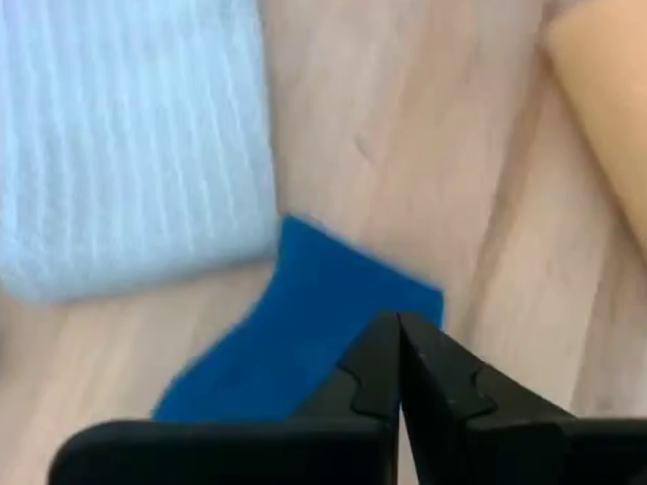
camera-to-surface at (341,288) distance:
16.1 cm.
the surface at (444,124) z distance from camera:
17.4 cm.
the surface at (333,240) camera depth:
16.3 cm.
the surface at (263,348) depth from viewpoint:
15.9 cm.
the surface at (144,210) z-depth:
15.1 cm.
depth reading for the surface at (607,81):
15.2 cm.
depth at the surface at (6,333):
16.8 cm.
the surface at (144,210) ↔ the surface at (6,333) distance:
7.5 cm.
